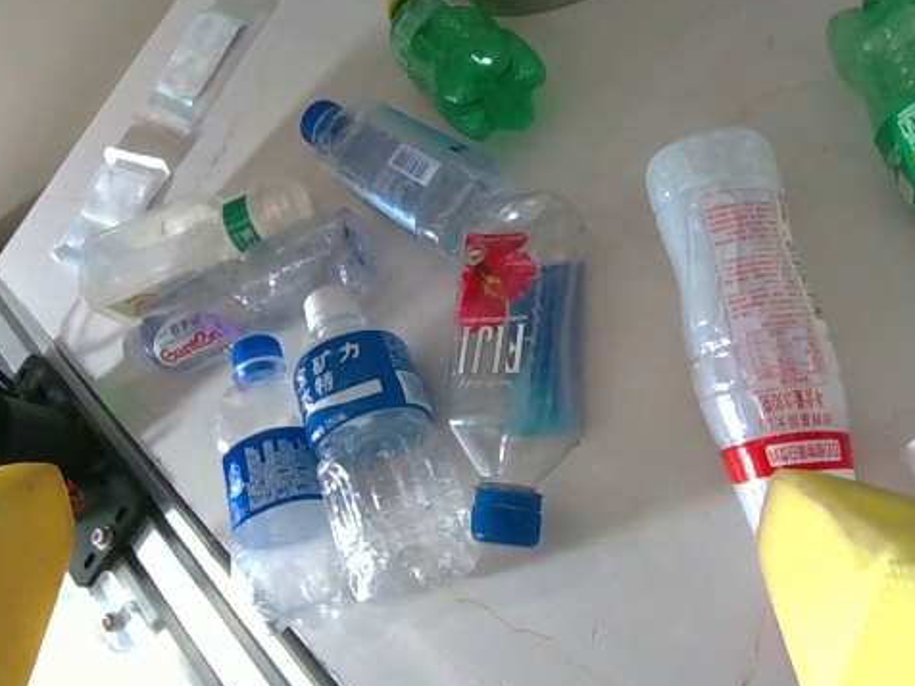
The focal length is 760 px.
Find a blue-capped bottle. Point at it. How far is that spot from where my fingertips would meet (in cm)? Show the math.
Where the fingertips would meet: at (414, 504), depth ≈ 9.4 cm
Blue-capped bottle: at (285, 560), depth ≈ 35.9 cm
Ahead = object depth - fingertip depth = 35.9 - 9.4 = 26.5 cm
Right of the fingertips ≈ -5.8 cm
Down from the fingertips ≈ 12.2 cm
Total distance = √(ahead² + right² + down²) = √(26.5² + (-5.8)² + 12.2²) = 29.7 cm
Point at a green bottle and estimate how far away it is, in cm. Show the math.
Pixel: (477, 72)
Edge pixels: (426, 93), (495, 24)
Size in the image = √((495 - 426)² + (93 - 24)²) = 98 px
True size ≈ 5.4 cm
Depth = focal length · true size / size in the image = 760 · 5.4 / 98 = 41.9 cm
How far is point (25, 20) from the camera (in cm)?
70.3
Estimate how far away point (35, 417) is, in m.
0.50
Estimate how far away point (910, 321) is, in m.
0.31
